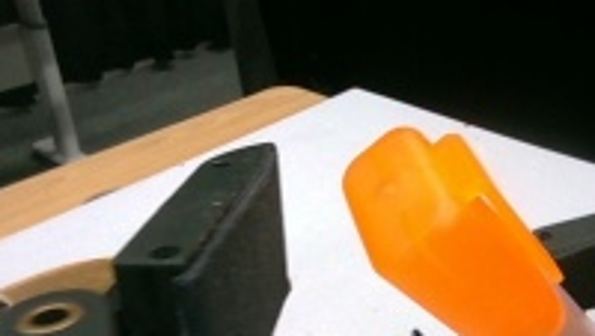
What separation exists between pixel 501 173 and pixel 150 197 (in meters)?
0.248

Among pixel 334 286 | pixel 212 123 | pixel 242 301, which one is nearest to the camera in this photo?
pixel 242 301

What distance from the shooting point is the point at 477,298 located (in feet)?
0.301

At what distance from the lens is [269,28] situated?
59.77 inches

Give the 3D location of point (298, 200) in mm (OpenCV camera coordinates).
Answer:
(3, 23, 451)

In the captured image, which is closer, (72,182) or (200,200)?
(200,200)

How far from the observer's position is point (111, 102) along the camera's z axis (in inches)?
91.11

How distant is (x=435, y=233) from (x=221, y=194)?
0.099 feet

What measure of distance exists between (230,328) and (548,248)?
78mm

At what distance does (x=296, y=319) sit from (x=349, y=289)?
0.036 m

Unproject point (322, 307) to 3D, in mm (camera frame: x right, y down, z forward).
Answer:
(14, 75, 347)

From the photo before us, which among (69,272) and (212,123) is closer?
(69,272)

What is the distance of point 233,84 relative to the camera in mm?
2423

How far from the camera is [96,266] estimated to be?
0.871ft

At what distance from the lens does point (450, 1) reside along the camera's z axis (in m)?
1.067

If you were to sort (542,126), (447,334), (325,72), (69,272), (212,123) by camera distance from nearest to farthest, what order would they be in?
(69,272) → (447,334) → (212,123) → (542,126) → (325,72)

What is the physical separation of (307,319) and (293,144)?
21.3 cm

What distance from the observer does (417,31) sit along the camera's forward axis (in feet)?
3.789

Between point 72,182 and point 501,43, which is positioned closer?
point 72,182

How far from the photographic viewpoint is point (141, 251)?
0.080 meters

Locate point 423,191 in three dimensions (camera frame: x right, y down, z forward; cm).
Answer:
(1.8, 0.3, 8.8)

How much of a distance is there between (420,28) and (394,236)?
1104 mm

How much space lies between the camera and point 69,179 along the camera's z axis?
530 millimetres
